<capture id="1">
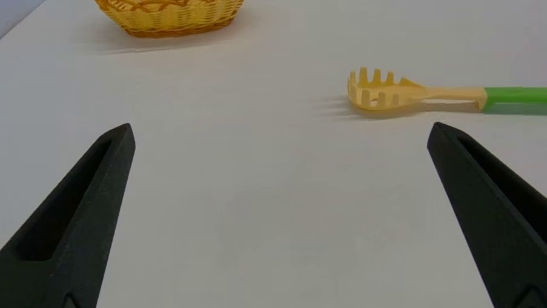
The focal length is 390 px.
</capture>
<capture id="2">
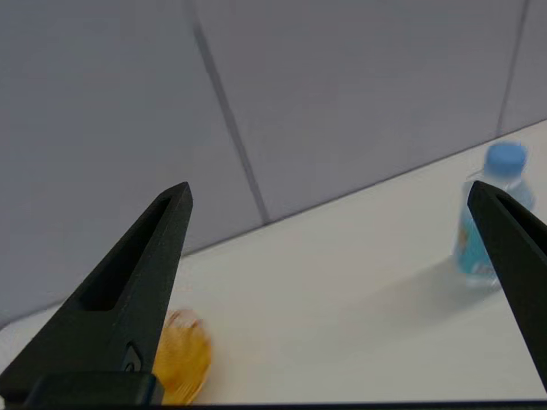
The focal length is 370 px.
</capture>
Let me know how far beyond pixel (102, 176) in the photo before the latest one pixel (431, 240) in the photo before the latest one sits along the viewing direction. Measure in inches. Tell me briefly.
5 inches behind.
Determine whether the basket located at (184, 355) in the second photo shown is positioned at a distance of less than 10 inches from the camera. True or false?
false
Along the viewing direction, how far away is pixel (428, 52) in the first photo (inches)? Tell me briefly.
Roughly 14 inches from the viewpoint.
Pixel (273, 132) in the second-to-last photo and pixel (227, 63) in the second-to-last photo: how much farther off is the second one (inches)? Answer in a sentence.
The gap is 3 inches.
